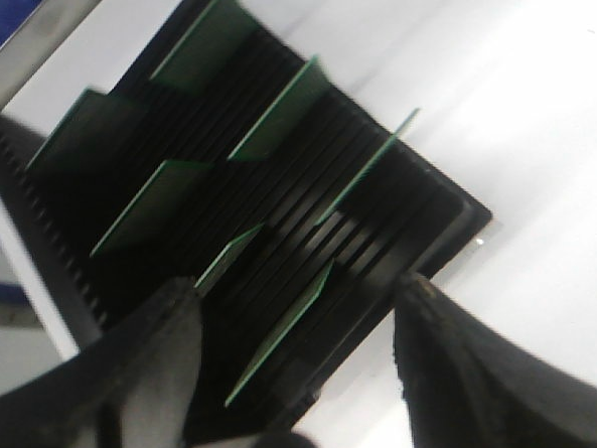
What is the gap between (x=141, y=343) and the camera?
8.7 cm

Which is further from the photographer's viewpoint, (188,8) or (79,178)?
(188,8)

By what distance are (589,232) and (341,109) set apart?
14.5 cm

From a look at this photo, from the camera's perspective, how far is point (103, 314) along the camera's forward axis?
0.779ft

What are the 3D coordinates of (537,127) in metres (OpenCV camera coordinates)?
(0.133, -0.054, 0.278)

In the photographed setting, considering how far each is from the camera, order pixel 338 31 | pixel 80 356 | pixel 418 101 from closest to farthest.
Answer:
1. pixel 80 356
2. pixel 418 101
3. pixel 338 31

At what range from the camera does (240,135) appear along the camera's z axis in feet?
1.014

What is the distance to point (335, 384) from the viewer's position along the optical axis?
0.939 feet

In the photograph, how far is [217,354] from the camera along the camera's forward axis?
28.7 cm

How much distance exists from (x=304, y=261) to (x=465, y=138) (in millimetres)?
119

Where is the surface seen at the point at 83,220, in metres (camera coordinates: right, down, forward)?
(-0.126, -0.002, 0.288)

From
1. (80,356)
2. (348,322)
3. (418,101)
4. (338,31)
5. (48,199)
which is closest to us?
(80,356)

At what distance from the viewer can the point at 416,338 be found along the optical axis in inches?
3.99

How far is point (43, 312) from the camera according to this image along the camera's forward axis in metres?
0.372

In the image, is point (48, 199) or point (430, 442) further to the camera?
point (48, 199)

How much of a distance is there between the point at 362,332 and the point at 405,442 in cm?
5.9

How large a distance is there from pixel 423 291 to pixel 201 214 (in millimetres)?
222

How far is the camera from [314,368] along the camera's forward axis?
10.15 inches

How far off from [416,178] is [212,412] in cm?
15.4

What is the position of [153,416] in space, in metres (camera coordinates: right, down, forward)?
(-0.026, 0.035, 0.092)

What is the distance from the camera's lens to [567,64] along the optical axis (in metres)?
0.280

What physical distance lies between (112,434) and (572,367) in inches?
9.40

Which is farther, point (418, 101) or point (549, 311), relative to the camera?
point (418, 101)
